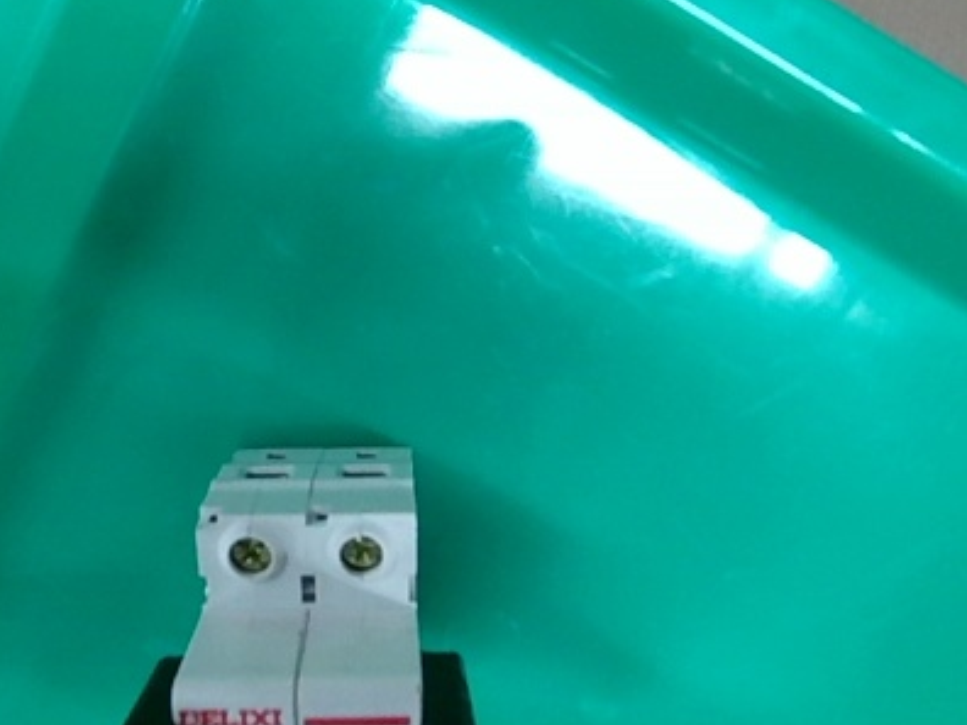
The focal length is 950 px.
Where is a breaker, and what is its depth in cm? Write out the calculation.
Pixel: (301, 674)
Edge pixels: (174, 699), (420, 693)
Size in the image = √((420 - 174)² + (699 - 693)²) = 246 px
True size ≈ 3.5 cm
Distance = focal length · true size / size in the image = 950 · 3.5 / 246 = 13.5 cm
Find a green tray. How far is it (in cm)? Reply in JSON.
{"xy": [350, 118], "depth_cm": 17.7}
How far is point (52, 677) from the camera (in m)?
0.20
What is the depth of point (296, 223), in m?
0.18
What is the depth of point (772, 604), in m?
0.19
